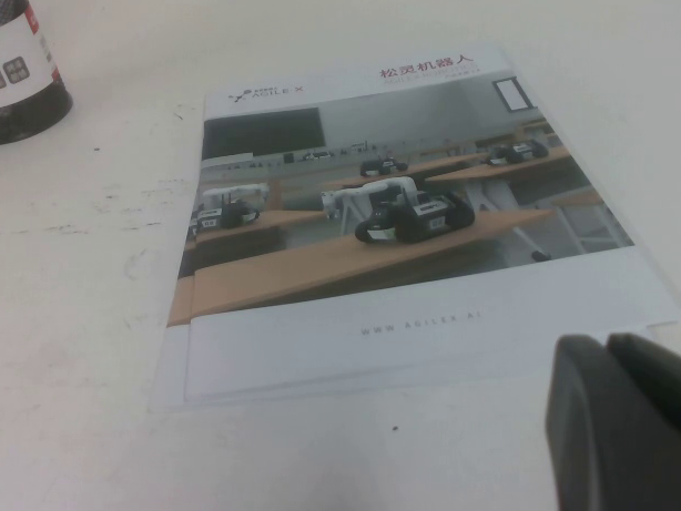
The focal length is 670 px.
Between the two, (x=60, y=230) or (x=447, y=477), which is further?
(x=60, y=230)

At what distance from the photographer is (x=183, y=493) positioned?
0.832ft

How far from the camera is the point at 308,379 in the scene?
28.6cm

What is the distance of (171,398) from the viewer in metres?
0.289

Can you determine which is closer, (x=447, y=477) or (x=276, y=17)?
(x=447, y=477)

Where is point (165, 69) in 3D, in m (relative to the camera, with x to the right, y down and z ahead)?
(-0.142, -0.152, 0.549)

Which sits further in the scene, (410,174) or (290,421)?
(410,174)

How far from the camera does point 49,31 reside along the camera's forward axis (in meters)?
0.647

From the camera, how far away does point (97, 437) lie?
278 mm

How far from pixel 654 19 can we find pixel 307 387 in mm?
405

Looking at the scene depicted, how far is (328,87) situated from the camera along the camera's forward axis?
489 mm

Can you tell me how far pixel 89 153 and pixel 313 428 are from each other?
11.25 inches

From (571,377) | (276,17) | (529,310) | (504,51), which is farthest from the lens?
(276,17)

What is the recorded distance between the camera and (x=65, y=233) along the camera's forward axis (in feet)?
1.284

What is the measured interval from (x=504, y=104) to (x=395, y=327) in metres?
0.206

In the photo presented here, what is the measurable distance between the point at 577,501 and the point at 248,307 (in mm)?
237

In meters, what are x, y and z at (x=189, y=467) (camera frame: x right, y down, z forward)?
(-0.059, 0.083, 0.262)

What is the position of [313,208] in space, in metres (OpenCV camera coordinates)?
(-0.015, -0.026, 0.379)

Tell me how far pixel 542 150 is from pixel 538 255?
0.094m

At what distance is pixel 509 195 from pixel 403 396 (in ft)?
0.476

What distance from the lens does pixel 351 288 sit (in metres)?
0.326

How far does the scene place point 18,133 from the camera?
48.2 cm

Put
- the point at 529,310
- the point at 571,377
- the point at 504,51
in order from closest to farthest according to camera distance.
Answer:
1. the point at 571,377
2. the point at 529,310
3. the point at 504,51
